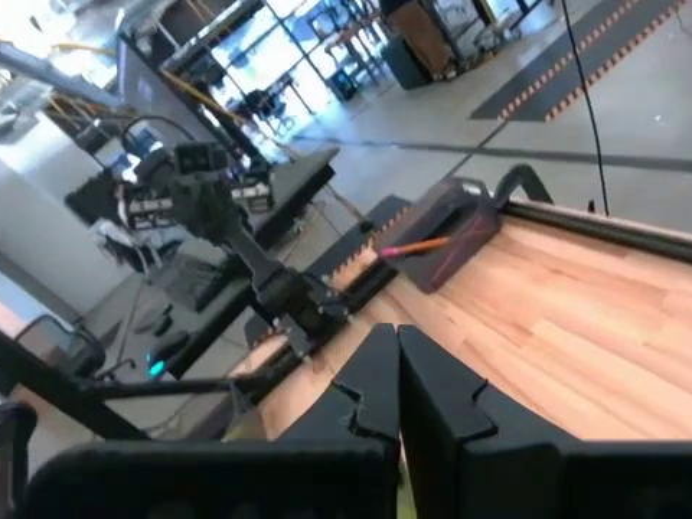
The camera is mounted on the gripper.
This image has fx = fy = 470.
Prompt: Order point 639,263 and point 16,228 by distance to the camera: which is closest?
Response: Point 639,263.

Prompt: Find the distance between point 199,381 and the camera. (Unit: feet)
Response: About 2.6 feet.

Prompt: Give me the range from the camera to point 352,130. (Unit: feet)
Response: About 17.6 feet.

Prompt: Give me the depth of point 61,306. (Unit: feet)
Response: About 15.9 feet.

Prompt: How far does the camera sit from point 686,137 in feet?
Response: About 6.5 feet.

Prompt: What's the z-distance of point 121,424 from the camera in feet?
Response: About 2.6 feet.

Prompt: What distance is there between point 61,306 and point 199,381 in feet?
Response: About 15.9 feet.

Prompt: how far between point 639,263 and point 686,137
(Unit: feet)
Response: About 6.2 feet.

